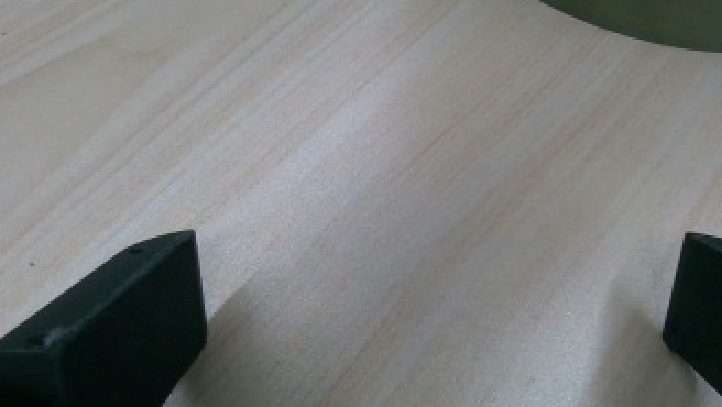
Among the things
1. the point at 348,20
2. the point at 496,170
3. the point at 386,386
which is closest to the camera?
the point at 386,386

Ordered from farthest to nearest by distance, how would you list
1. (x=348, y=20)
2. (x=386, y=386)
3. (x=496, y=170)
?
(x=348, y=20)
(x=496, y=170)
(x=386, y=386)

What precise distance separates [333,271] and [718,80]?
0.116 meters

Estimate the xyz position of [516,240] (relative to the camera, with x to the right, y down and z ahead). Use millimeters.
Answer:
(36, 9, 107)

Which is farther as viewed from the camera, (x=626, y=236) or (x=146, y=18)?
(x=146, y=18)

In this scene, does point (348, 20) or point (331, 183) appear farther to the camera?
point (348, 20)

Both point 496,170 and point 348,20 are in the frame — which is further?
point 348,20

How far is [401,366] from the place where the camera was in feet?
0.315

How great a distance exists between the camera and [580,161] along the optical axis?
0.379 ft

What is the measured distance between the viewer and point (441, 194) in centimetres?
11.4

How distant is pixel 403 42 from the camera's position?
5.40 inches

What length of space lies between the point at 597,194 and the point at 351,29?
3.23 inches

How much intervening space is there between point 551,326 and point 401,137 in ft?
0.188

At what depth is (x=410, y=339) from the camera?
0.098 m

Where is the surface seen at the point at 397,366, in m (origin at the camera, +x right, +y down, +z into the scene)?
(0.007, 0.033, 0.096)

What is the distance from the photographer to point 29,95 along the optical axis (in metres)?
0.135

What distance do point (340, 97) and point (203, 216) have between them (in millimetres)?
47

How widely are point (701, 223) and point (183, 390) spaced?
0.120 meters

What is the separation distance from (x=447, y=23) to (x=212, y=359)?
0.359 ft

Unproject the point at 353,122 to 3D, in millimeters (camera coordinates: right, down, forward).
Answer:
(-2, -21, 125)

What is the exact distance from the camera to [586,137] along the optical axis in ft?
0.390

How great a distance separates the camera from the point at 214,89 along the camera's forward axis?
13.3cm

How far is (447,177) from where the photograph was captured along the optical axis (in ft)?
0.380
